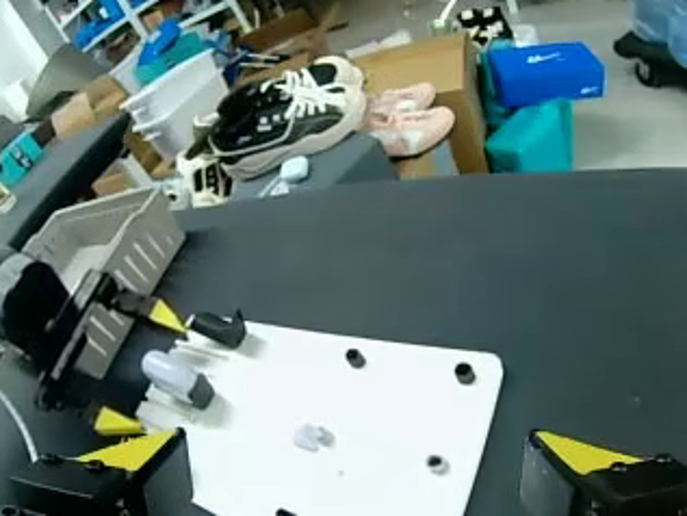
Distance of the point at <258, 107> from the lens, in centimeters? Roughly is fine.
~82 centimeters

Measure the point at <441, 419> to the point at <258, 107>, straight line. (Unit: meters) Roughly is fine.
~0.72 meters

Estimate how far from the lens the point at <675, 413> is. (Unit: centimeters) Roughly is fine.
~20 centimeters

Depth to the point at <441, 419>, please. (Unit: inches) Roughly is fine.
~10 inches

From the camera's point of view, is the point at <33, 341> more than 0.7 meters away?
no

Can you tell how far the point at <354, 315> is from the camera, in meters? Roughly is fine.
~0.36 meters

